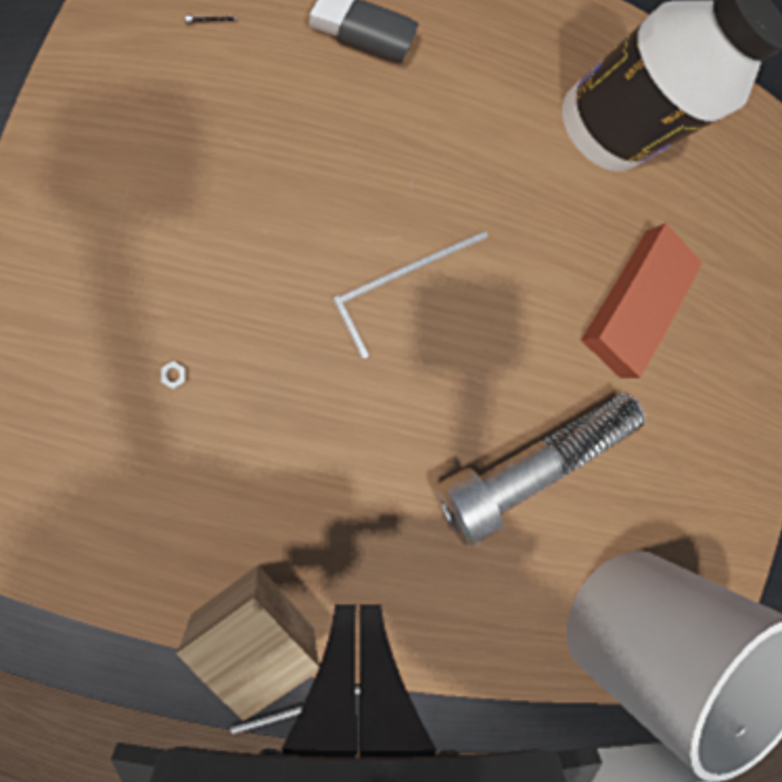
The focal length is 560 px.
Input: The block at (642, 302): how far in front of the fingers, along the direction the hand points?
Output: 11.5 centimeters.
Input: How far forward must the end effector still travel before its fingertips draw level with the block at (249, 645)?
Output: 3.1 centimeters.
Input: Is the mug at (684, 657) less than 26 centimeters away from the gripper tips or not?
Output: Yep.
